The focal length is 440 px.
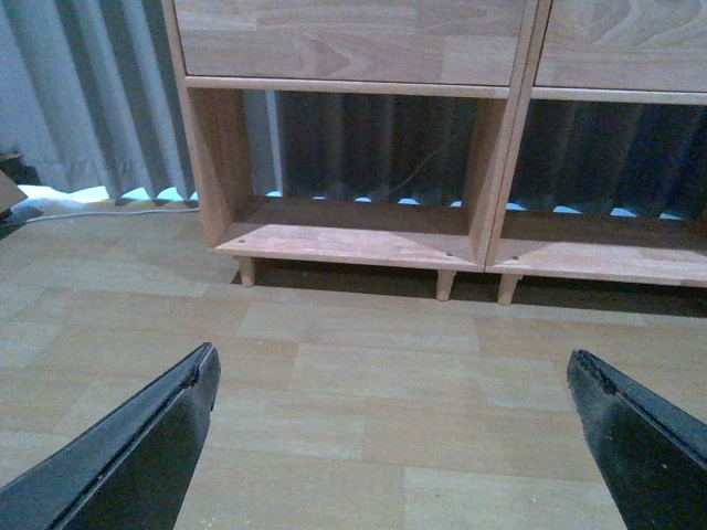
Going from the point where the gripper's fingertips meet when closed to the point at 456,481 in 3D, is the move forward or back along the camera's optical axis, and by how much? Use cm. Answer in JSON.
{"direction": "forward", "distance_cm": 52.6}

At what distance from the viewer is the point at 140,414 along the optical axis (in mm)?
75

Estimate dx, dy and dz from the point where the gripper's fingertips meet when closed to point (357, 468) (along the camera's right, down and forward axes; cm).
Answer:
(-0.2, 27.0, 54.0)

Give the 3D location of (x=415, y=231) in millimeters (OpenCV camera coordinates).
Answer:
(153, -94, 1073)

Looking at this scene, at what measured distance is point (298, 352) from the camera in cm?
84.2

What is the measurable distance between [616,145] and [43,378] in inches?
53.35

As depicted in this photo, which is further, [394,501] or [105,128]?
[105,128]

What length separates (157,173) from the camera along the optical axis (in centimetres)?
135.2

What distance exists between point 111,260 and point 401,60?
2.767 feet

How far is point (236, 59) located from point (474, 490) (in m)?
0.783

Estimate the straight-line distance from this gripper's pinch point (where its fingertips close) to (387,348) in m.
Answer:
0.769

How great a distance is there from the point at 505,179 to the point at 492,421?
17.25 inches

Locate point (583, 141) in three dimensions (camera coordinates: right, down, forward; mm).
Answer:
(610, -338, 1155)

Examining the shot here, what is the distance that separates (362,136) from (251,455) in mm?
848

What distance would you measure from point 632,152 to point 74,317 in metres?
1.406

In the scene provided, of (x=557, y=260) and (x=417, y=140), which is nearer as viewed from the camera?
(x=557, y=260)

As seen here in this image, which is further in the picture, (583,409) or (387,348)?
(387,348)

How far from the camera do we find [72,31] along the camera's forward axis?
1127mm

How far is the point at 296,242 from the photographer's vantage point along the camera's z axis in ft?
3.321

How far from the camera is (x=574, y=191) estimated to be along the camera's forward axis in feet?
4.046

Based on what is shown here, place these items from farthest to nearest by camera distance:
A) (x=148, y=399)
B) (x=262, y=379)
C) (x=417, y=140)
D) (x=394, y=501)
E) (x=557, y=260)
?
1. (x=417, y=140)
2. (x=557, y=260)
3. (x=262, y=379)
4. (x=394, y=501)
5. (x=148, y=399)

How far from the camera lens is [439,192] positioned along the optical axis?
1202 mm

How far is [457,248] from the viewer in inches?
39.63

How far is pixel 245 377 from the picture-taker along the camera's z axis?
0.789 m

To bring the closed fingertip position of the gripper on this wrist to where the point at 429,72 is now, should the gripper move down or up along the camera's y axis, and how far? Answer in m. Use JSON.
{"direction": "up", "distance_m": 0.351}

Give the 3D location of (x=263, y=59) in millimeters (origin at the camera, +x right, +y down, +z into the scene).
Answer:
(-153, -361, 751)

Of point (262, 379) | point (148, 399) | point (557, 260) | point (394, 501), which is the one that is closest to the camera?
point (148, 399)
